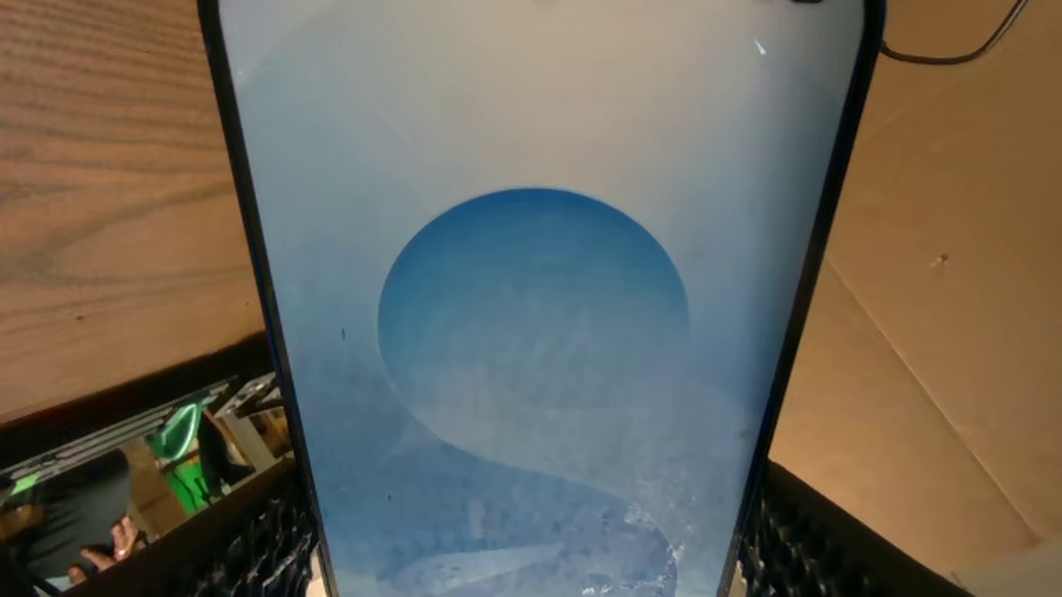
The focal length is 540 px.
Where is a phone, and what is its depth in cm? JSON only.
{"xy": [540, 171], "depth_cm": 6.6}
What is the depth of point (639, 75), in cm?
6.2
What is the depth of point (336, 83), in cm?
6.1
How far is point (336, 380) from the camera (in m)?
0.076
